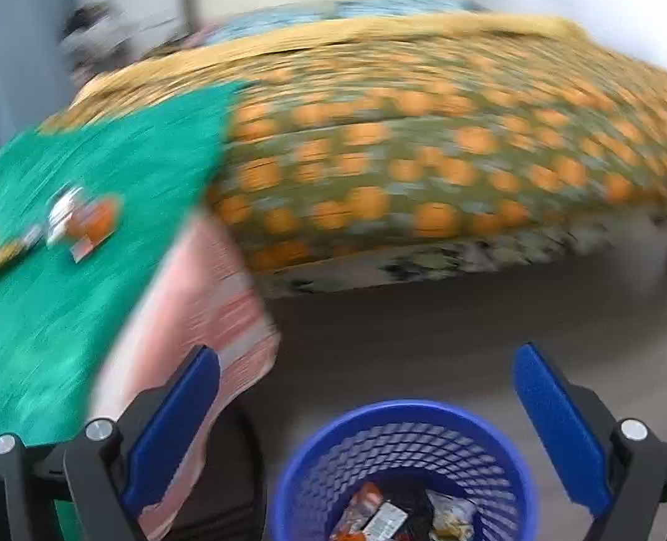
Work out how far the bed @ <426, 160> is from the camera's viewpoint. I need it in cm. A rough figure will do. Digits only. 48
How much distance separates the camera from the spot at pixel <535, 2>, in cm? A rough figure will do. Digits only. 184
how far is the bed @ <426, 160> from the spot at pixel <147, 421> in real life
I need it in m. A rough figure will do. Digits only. 0.47
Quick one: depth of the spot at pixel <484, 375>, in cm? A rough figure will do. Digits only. 67
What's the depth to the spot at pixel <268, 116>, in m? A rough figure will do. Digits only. 0.52
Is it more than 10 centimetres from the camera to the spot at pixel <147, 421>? No.
